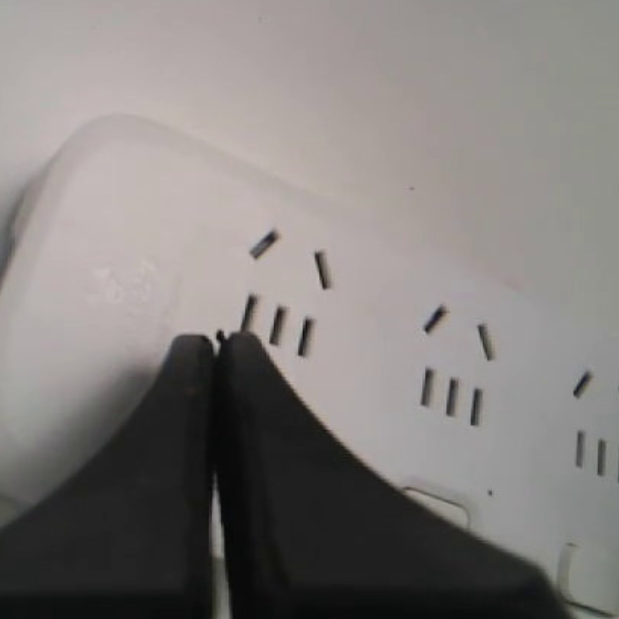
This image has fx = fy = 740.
How much reach is still needed along the approach axis to get level with the power strip located at (x=105, y=273) (centimetres)? Digits only.
2.5
The power strip located at (x=105, y=273): left or right of the hand?
left
